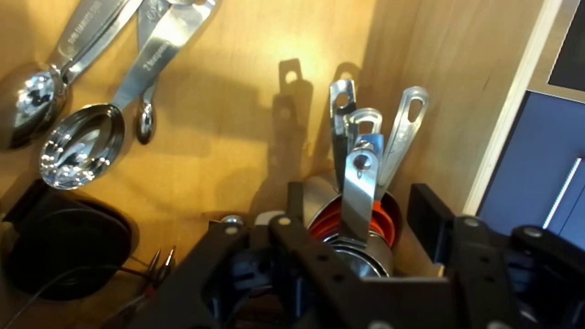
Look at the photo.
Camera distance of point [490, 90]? Point [490, 90] sits about 181 millimeters away.
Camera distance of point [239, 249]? Point [239, 249] sits about 110 millimeters away.
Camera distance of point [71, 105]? Point [71, 105] sits about 177 millimeters away.
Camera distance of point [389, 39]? Point [389, 39] sits about 230 millimeters away.
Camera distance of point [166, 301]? Point [166, 301] sits about 83 millimeters away.
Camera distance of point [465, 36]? Point [465, 36] sits about 195 millimeters away.
